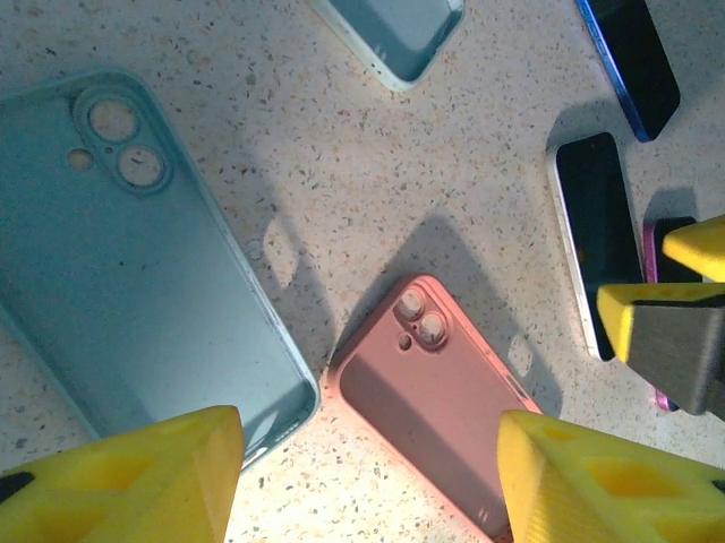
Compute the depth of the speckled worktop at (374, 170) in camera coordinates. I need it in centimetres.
Approx. 21.3cm

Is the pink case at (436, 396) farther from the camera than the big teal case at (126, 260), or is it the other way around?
The pink case

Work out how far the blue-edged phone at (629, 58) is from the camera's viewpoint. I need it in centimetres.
Approx. 32.1cm

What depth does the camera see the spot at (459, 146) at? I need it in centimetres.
Approx. 24.2cm

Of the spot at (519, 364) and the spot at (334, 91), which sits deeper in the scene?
The spot at (519, 364)

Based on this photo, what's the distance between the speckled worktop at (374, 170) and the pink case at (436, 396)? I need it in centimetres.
Approx. 11.7cm

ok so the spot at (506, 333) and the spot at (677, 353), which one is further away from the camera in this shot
The spot at (506, 333)

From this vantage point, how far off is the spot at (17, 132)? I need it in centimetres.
Approx. 14.0cm

